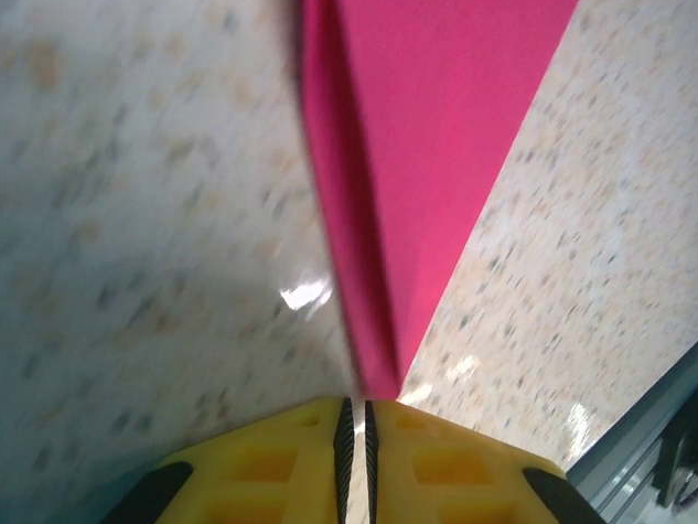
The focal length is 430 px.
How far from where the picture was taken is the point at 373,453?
0.081 metres

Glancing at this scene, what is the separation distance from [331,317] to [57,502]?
0.168 ft

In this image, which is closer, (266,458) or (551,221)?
(266,458)

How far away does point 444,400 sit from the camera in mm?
117

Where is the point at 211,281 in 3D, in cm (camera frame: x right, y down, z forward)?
(-2.2, 0.3, 6.8)

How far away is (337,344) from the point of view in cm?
8.8

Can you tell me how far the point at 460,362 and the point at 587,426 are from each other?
0.118m

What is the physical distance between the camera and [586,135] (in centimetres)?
13.0

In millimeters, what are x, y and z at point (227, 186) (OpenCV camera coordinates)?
(-19, -12, 66)

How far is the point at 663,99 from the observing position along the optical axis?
0.522 feet

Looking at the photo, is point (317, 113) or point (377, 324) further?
point (377, 324)

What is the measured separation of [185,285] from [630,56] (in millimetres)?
151

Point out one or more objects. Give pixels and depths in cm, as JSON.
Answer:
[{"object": "paper", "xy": [428, 141], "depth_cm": 8.9}]

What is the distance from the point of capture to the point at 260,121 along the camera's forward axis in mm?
67

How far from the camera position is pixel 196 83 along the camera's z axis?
60mm

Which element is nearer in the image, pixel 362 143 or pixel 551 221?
pixel 362 143

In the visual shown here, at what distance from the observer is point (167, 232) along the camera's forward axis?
0.205ft

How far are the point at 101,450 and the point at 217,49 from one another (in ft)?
0.202
